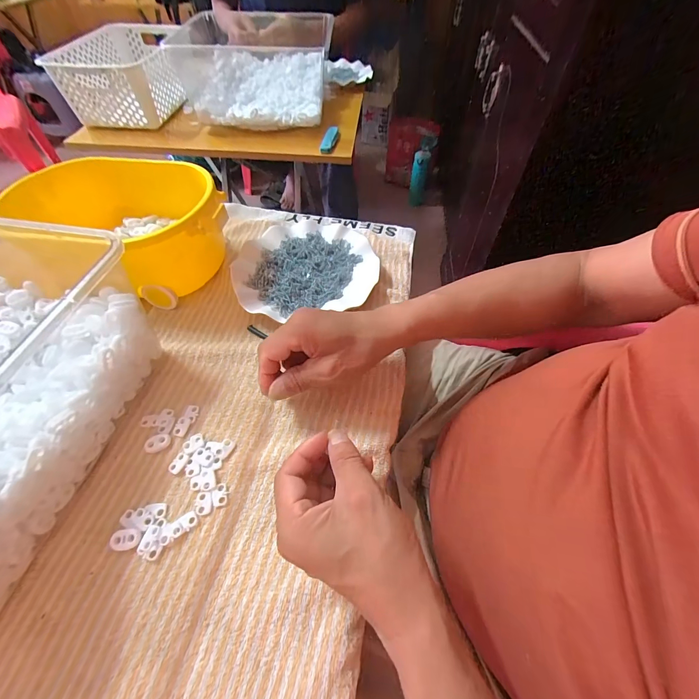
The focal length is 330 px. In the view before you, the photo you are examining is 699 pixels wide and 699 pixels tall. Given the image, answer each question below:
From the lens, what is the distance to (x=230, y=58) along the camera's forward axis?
2.540 ft

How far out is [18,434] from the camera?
0.793 ft

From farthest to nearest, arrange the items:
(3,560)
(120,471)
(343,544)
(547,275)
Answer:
(547,275)
(120,471)
(3,560)
(343,544)

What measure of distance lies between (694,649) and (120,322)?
0.414 m

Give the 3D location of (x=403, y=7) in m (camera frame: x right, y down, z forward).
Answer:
(0.230, -1.454, 1.408)

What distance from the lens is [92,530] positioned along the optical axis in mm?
277

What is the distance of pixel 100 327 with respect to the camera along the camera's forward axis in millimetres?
297

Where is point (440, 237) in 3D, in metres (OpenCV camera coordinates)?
(0.358, -0.442, 1.310)

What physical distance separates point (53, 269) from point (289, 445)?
0.321 meters

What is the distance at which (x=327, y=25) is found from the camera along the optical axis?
94.5cm

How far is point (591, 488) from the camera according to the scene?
204 millimetres

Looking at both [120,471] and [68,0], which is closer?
[120,471]

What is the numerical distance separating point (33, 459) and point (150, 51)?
3.425 feet

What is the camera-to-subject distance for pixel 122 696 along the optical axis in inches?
8.65

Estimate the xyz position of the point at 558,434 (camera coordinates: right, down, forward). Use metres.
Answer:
(0.145, 0.059, 0.231)

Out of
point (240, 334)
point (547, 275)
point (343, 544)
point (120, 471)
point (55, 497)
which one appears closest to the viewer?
point (343, 544)

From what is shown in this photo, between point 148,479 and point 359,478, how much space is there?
0.206 meters

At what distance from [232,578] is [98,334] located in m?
0.237

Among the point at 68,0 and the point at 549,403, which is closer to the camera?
the point at 549,403

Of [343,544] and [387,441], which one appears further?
[387,441]

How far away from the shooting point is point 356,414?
1.071 ft

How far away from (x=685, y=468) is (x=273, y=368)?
0.279 metres

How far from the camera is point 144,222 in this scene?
454 mm
